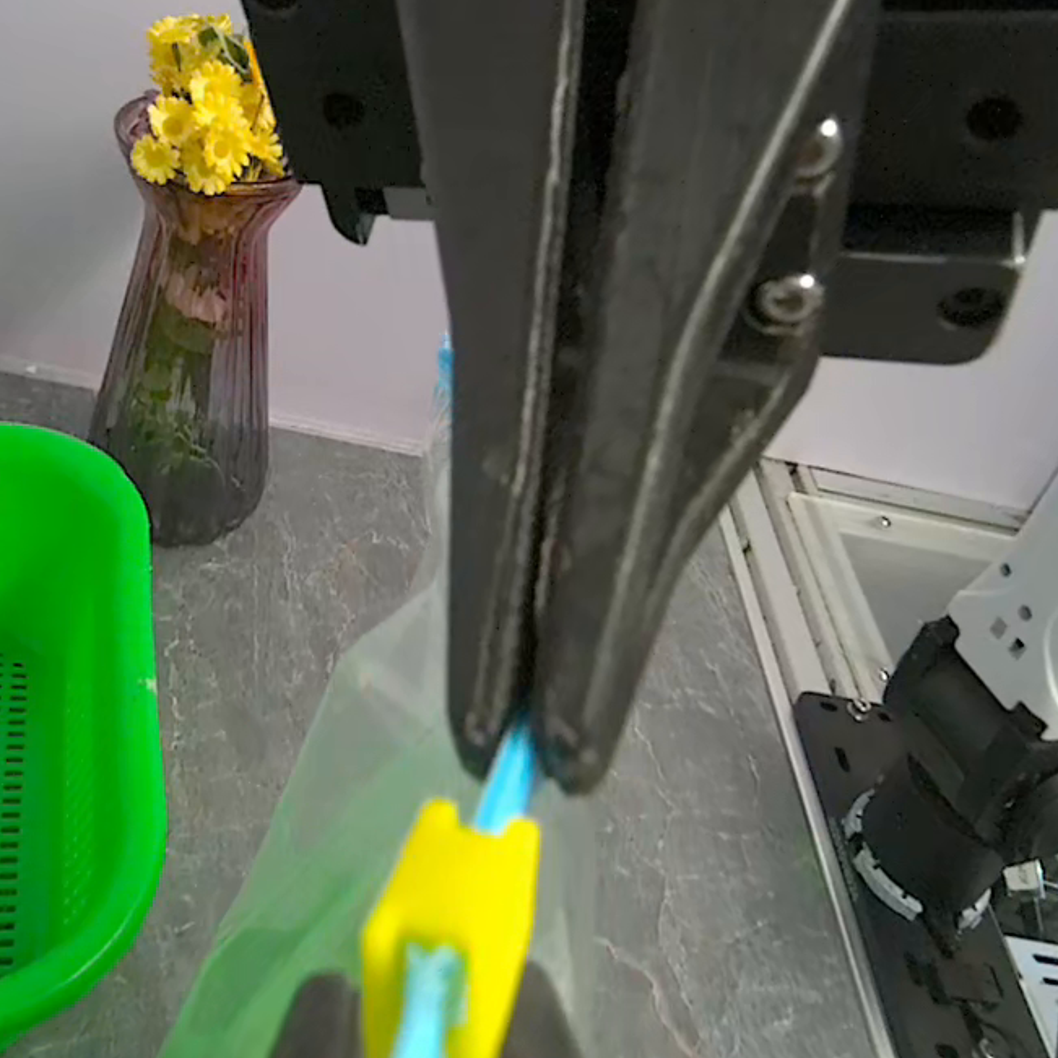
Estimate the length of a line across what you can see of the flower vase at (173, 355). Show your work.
Physical size ~ 8.2 cm
Opposite edges: (110, 348), (265, 366)
Size in pixels = sqrt((265 - 110)**2 + (366 - 348)**2) = 156 px
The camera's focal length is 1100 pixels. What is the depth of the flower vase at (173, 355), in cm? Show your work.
Distance = focal length * physical size / size in pixels = 1100 * 8.2 / 156 = 57.8 cm
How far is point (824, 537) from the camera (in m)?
0.75
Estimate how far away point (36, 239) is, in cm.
70.7
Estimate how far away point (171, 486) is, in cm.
60.4
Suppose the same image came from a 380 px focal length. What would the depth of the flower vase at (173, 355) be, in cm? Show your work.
Distance = focal length * physical size / size in pixels = 380 * 8.2 / 156 = 20.0 cm
